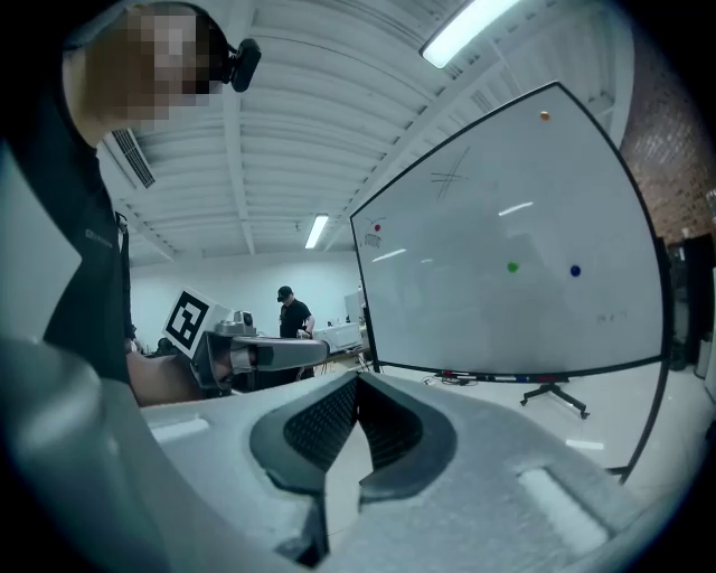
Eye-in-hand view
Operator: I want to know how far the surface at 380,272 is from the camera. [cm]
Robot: 84.7
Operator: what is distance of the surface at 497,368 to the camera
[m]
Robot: 0.439
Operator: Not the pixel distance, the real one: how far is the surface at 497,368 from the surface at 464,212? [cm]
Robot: 54.3
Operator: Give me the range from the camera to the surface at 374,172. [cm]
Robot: 205.4
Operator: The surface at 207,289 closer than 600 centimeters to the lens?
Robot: Yep.
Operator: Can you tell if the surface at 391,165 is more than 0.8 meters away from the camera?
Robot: Yep.
